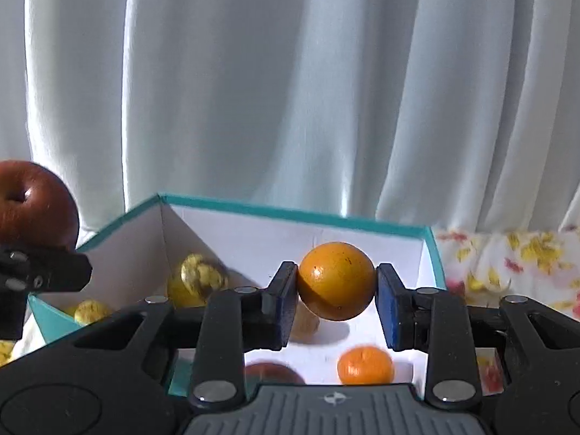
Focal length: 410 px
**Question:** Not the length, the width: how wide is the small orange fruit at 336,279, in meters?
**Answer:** Around 0.024 meters.

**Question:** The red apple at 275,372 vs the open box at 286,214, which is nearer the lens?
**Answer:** The red apple.

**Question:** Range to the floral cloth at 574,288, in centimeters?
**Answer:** Around 43.0 centimeters.

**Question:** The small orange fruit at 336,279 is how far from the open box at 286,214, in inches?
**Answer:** Around 10.5 inches.

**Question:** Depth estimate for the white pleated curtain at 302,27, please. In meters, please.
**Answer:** Around 0.448 meters.

